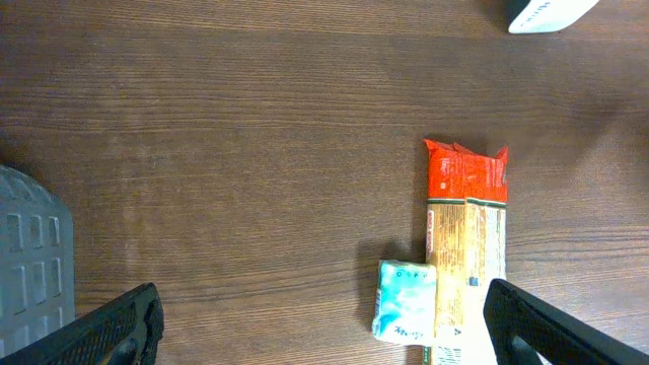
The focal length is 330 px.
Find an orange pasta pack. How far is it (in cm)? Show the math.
Location: (467, 177)
Edges: (426, 252), (504, 253)
Span in the image = √((504 - 426)² + (253 - 252)²) = 78 px
Real span ≈ 7.7 cm
Distance = focal length × real span / span in the image = 330 × 7.7 / 78 = 32.6 cm
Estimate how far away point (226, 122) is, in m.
0.331
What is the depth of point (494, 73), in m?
0.394
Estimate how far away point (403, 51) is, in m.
0.375
